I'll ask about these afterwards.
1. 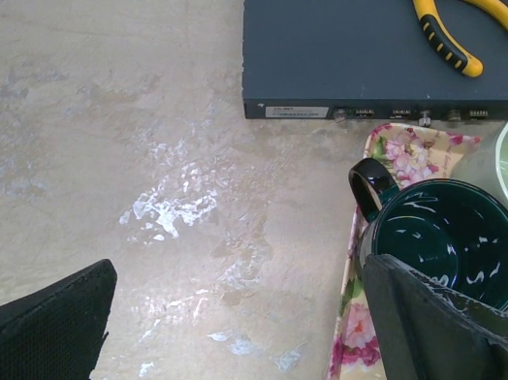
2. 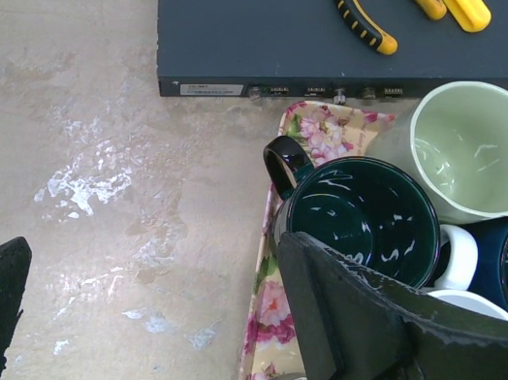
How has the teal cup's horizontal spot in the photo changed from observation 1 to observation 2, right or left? Left.
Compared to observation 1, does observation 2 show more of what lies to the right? Yes.
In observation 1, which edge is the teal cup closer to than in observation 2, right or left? Right.
